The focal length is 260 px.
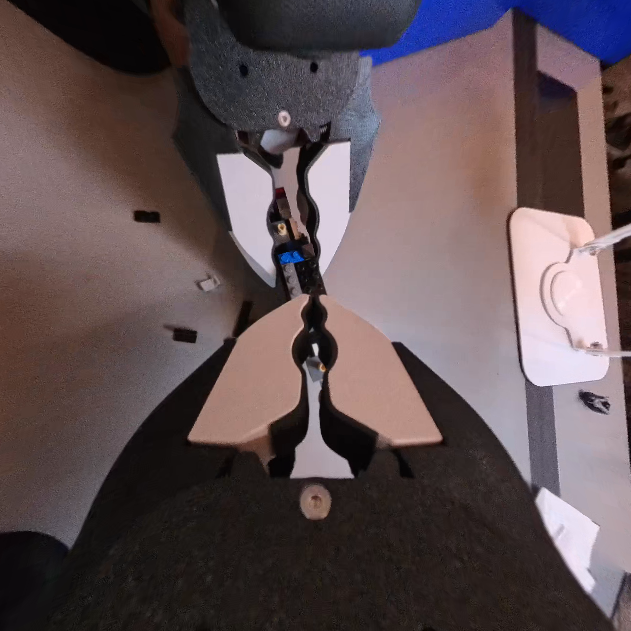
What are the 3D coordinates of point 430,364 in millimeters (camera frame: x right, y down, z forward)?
(122, 53, 281)

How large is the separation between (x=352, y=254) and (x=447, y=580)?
0.25 metres

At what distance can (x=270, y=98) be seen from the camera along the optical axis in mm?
116

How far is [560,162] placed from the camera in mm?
380

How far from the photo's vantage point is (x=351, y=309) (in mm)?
259

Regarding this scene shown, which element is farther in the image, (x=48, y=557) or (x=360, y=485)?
(x=48, y=557)

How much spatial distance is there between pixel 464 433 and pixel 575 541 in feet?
1.44

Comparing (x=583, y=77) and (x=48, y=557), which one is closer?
(x=48, y=557)

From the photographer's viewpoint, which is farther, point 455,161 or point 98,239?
point 455,161

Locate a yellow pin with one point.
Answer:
[320,367]

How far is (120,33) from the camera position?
20.1 cm

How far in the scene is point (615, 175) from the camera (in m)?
1.73

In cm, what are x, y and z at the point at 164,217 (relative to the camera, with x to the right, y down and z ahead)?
(-12.1, -7.9, 21.3)

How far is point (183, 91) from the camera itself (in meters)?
0.11

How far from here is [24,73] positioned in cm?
19.2

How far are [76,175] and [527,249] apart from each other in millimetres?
470

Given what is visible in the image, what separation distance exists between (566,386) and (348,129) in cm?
41.5

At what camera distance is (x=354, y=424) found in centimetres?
6.7
